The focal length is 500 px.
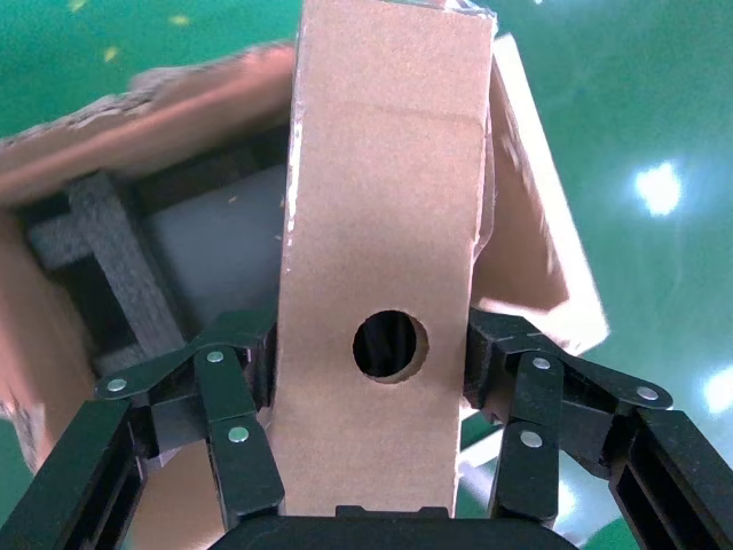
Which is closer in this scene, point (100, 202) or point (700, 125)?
point (100, 202)

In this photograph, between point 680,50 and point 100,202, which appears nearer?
point 100,202

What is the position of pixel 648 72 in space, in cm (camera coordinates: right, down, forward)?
(34.0, -24.5, 62.3)

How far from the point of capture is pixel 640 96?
24.60 inches

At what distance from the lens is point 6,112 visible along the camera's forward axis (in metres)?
0.444

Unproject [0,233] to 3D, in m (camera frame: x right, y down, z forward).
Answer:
(-0.294, -0.034, 0.382)

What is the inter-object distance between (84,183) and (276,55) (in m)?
0.221

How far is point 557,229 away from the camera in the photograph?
17.65 inches

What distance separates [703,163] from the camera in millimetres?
663

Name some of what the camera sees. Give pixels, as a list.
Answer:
- box (380, 228)

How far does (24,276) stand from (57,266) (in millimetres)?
47

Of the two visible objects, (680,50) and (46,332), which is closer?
(46,332)

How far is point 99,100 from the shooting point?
46.3cm

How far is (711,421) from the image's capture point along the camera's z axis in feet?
2.413

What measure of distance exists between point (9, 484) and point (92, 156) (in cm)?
36.8

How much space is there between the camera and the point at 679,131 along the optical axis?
64.7 cm

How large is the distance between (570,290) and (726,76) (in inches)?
16.47

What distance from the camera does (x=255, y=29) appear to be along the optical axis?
0.491 m
